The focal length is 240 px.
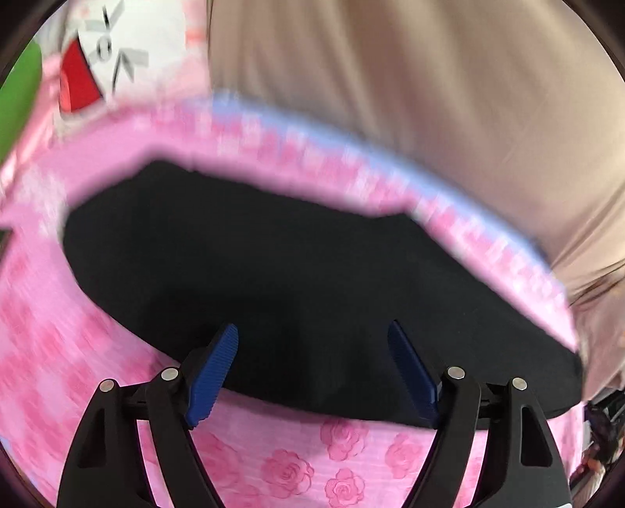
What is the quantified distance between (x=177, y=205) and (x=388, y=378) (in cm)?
24.1

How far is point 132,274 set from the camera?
153 millimetres

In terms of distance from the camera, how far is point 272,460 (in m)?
0.113

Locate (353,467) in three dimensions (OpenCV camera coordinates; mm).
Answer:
(28, 142, 123)

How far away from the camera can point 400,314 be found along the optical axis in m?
0.204

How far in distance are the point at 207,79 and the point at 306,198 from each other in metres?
0.420

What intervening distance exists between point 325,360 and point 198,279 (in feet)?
0.362

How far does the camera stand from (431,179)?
0.456m

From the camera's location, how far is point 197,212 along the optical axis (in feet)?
0.678

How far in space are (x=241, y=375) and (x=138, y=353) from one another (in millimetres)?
76

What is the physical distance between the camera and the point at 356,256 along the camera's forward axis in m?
0.228

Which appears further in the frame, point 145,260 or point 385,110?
point 385,110

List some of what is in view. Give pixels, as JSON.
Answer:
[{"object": "white printed fabric", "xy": [117, 59]}]

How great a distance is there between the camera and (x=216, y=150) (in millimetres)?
286

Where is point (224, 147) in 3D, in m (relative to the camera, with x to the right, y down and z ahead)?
(-0.124, -0.162, 0.295)

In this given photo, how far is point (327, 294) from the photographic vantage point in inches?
7.62

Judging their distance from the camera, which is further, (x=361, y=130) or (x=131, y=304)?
(x=361, y=130)

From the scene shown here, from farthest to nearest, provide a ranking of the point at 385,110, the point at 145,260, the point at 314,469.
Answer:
the point at 385,110
the point at 145,260
the point at 314,469
